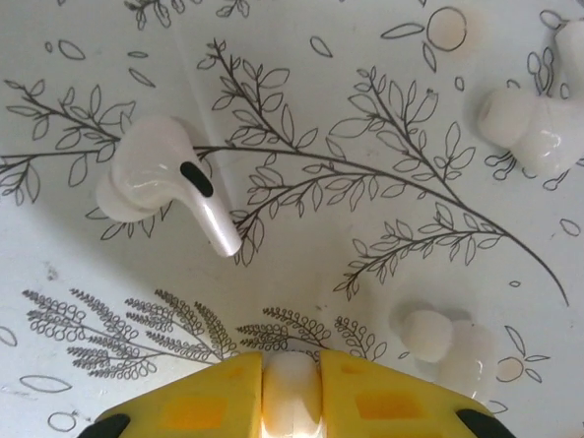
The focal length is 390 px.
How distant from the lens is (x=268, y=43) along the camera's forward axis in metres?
0.080

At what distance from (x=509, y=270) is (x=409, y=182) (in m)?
0.037

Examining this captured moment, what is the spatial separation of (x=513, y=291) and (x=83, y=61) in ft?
0.376

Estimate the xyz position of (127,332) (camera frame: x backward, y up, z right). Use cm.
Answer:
(-9.0, -2.7, -3.9)

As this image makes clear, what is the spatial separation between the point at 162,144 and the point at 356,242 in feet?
0.160

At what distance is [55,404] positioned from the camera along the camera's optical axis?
0.092 metres

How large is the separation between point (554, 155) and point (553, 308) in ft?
0.154

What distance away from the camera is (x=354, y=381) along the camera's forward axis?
0.242 ft

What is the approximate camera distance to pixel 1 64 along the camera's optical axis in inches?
2.93

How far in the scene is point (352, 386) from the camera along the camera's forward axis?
0.072m

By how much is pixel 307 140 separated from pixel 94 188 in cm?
4.7

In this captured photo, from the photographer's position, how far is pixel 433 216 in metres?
0.093

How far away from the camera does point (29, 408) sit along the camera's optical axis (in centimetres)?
9.1

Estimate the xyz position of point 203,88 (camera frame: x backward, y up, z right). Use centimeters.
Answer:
(-8.0, 2.7, -1.8)

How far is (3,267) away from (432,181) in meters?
0.099

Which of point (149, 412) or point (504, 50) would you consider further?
point (504, 50)

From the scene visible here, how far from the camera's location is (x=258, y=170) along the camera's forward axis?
0.085 m

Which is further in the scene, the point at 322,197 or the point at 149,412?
the point at 322,197

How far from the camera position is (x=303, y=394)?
86 millimetres

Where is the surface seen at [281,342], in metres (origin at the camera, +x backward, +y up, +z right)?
(-0.095, -0.031, -0.003)

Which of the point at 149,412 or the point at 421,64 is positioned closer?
the point at 149,412
